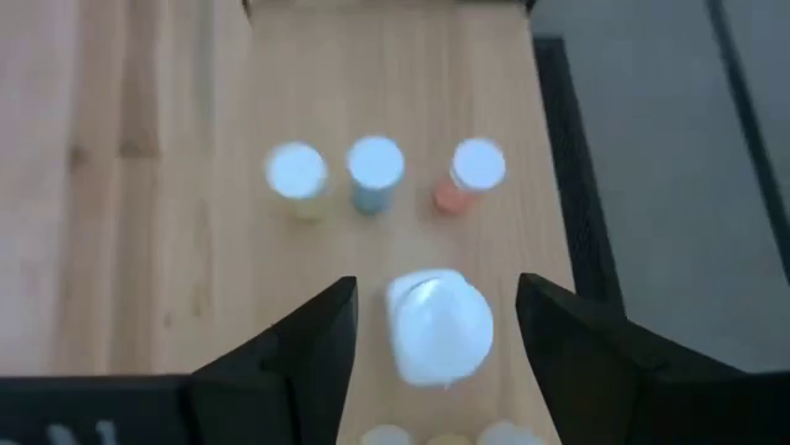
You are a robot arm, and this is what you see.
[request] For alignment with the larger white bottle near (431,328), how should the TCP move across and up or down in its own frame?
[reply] right 0.1 cm / down 3.8 cm
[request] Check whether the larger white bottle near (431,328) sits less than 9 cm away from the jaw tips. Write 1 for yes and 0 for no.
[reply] 1
